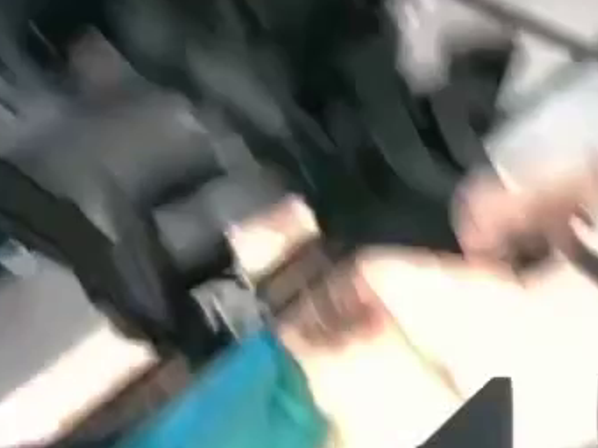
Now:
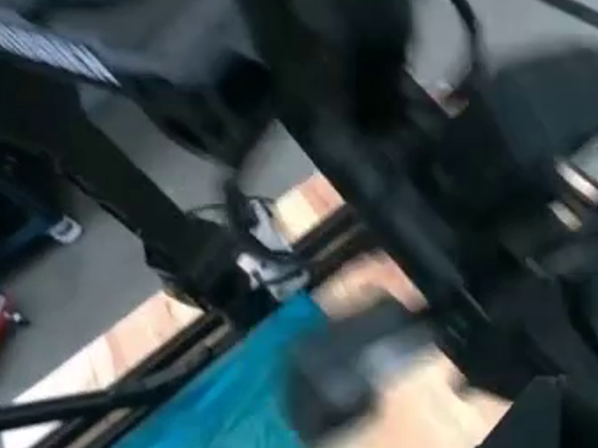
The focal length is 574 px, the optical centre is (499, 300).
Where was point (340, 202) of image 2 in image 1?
[302, 231]
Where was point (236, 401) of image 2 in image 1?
[190, 445]
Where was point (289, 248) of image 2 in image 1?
[248, 282]
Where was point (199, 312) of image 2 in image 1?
[151, 349]
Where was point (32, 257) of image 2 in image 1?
out of view
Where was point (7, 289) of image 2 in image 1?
out of view
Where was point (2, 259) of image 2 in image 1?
out of view
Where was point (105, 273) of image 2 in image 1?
[59, 303]
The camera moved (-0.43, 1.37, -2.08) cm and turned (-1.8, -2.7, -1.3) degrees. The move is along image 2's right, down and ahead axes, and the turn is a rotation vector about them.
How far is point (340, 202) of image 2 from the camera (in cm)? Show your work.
Match in image 1: (302, 231)
Lens distortion: small
Corrected for the turn = (302, 231) rotated by (1.8, 2.7, 1.3) degrees = (333, 210)
Parallax in y = 210 - 202 = 8 px, too small to triangulate
Depth ≈ 77.2 cm
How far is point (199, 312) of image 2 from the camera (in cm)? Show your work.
Match in image 1: (151, 349)
Lens distortion: small
Corrected for the turn = (151, 349) rotated by (1.8, 2.7, 1.3) degrees = (187, 322)
Parallax in x = 187 - 199 = -12 px
Pixels from centre = 187 - 499 = -312 px
Depth = (focal length * move right - pixels from centre * move ahead) / parallax = (574 * (-0.43) - (-312) * (-2.08)) / (-12) = (-246.82 - 648.96) / (-12) = -895.78 / (-12) = 74.6 cm
